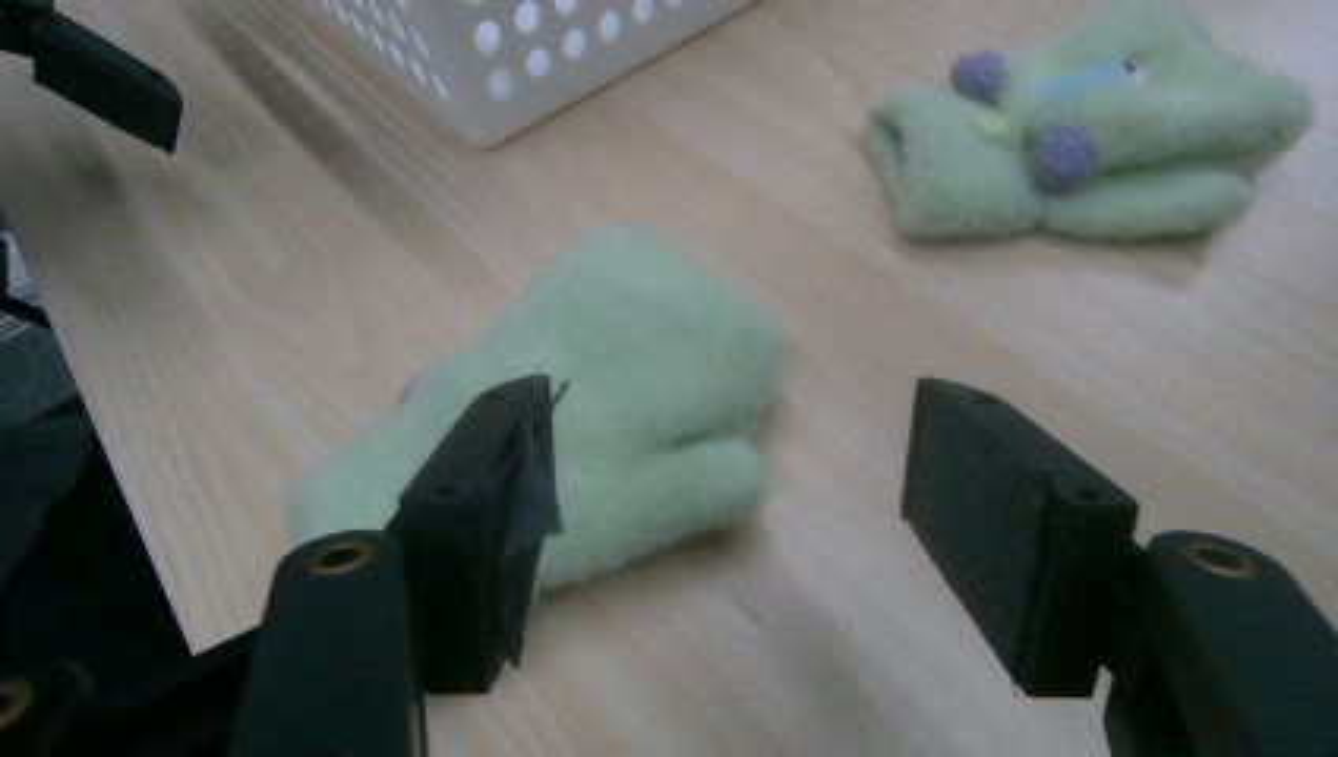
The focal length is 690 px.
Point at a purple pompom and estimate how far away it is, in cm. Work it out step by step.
Pixel: (1061, 149)
Edges: (1065, 127), (1065, 190)
Span in pixels = 190 − 127 = 63 px
Actual span ≈ 1.7 cm
Depth = focal length × actual span ÷ span in pixels = 690 × 1.7 ÷ 63 = 18.6 cm
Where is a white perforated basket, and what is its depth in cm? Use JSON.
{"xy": [500, 58], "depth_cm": 21.5}
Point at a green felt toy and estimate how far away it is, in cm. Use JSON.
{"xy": [1099, 134], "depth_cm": 18.5}
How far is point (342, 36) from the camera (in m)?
0.29
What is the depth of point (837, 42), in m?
0.26
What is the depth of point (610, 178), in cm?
22.4
